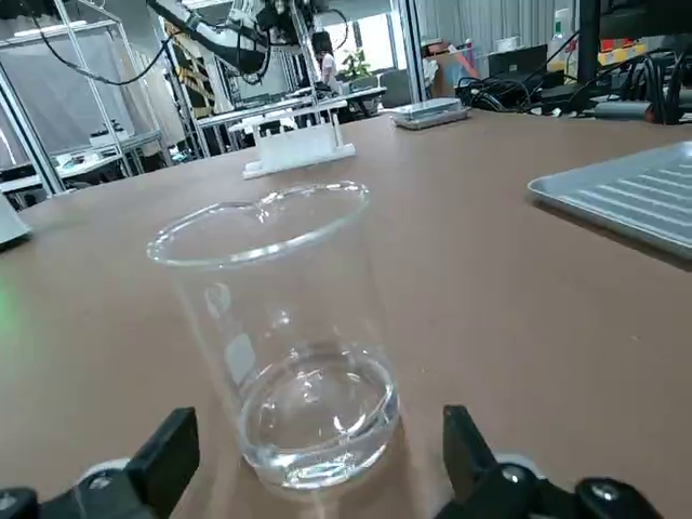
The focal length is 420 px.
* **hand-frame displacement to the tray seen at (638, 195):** right 24.4cm; up 8.7cm; forward 19.4cm
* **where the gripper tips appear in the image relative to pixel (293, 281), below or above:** below
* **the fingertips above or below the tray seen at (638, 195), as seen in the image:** below
